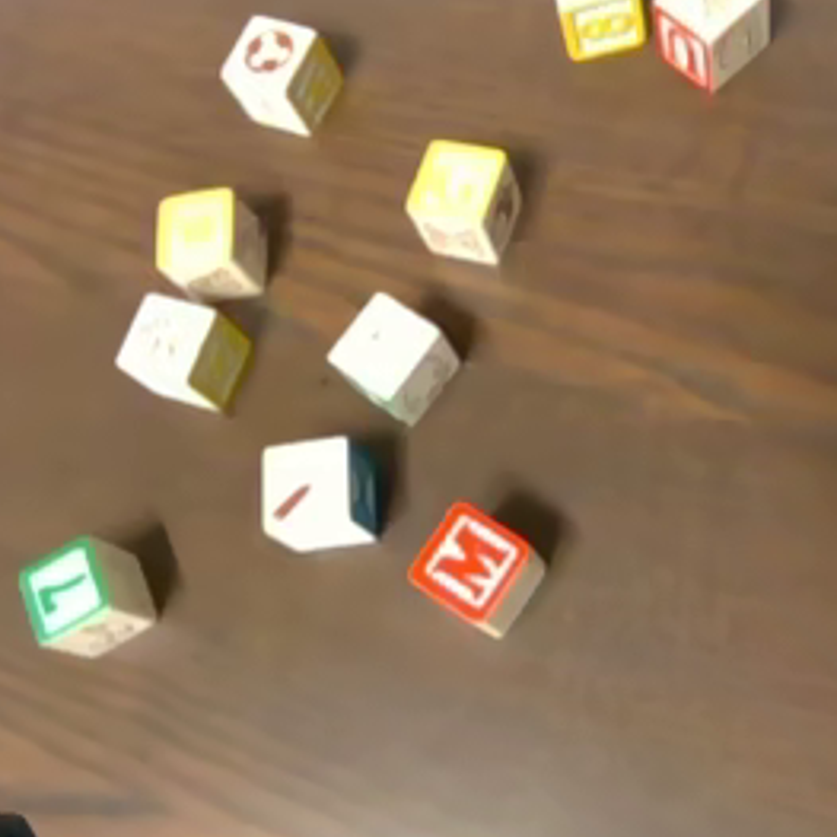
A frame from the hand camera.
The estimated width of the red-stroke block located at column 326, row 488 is four centimetres.
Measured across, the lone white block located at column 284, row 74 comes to four centimetres.
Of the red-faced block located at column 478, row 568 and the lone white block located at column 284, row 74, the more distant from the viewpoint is the lone white block.
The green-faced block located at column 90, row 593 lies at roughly thirty-five centimetres from the camera.
